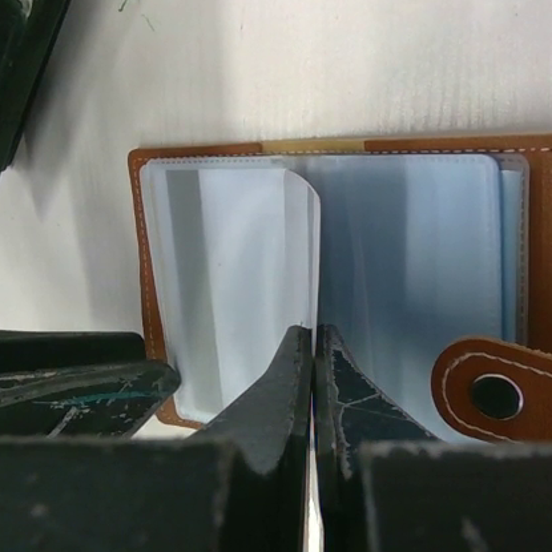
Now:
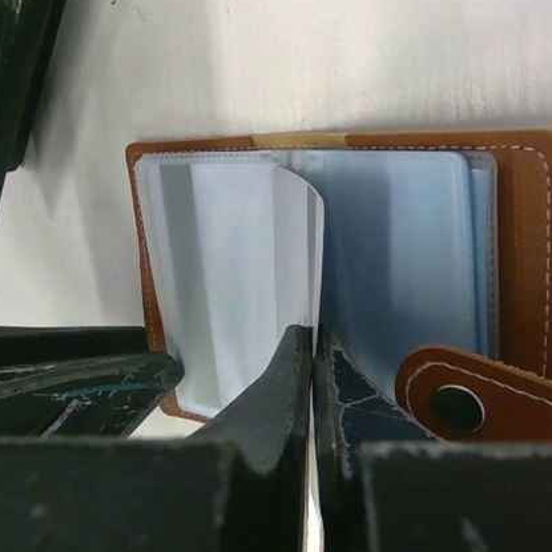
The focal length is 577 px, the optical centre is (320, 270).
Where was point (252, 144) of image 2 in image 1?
[261, 150]
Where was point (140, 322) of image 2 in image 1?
[135, 328]
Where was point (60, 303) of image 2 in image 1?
[45, 307]
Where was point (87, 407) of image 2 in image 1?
[85, 415]
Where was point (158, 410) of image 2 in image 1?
[155, 419]
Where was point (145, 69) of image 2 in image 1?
[151, 78]
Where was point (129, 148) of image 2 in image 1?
[132, 153]
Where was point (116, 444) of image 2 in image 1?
on the gripper
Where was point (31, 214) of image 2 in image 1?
[18, 215]
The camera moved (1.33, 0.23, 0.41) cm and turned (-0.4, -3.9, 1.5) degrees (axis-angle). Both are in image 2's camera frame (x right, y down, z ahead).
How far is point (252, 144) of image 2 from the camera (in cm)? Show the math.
Match in image 1: (261, 150)
Lens distortion: small
With the camera's turn undone = (261, 150) rotated by (0.4, 3.9, -1.5) degrees = (297, 147)
Shift in x = 297 - 252 = 45 px
Pixels from centre = 297 - 320 = -23 px
Depth = (focal length * move right - pixels from centre * move ahead) / shift = (577 * 1.33 - (-23) * 0.41) / 45 = (767.41 - (-9.43)) / 45 = 776.84 / 45 = 17.3 cm
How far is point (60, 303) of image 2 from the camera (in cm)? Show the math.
Match in image 1: (45, 307)
Lens distortion: small
With the camera's turn undone = (45, 307) rotated by (0.4, 3.9, -1.5) degrees = (93, 308)
Shift in x = 93 - 60 = 33 px
Pixels from centre = 93 - 320 = -227 px
Depth = (focal length * move right - pixels from centre * move ahead) / shift = (577 * 1.33 - (-227) * 0.41) / 33 = (767.41 - (-93.07)) / 33 = 860.48 / 33 = 26.1 cm
